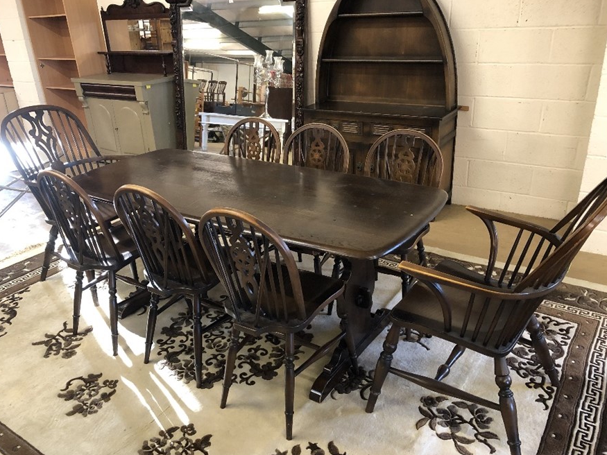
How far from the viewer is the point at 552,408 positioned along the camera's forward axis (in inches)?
70.6

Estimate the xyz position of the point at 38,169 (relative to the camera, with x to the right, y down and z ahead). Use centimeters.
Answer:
(-169, -37, 303)

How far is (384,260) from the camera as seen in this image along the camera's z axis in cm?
297

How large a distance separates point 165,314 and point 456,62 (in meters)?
2.64

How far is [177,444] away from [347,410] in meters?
0.64

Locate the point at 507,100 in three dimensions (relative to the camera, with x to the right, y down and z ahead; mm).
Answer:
(1456, -904, 3369)

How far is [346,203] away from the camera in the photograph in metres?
1.99

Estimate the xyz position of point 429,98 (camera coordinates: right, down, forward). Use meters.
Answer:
(0.95, -0.97, 3.55)

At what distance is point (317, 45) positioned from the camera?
12.8ft

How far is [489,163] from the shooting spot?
358 cm

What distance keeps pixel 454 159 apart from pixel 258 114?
5.69ft

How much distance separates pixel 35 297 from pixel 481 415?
236cm

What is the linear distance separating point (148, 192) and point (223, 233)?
13.1 inches

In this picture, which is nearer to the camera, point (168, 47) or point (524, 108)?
point (524, 108)

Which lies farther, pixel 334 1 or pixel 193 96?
pixel 193 96

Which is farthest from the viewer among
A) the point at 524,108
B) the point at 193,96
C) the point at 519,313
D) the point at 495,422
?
the point at 193,96

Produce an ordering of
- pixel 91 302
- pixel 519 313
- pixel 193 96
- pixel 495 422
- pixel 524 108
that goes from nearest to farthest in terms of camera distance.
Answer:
pixel 519 313 < pixel 495 422 < pixel 91 302 < pixel 524 108 < pixel 193 96

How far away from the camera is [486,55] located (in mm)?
3332

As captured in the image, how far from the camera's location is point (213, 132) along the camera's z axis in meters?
4.60

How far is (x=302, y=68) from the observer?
154 inches

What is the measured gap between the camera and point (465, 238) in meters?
3.24

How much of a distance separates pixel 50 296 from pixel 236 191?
1347 mm

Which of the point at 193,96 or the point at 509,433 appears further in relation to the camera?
the point at 193,96
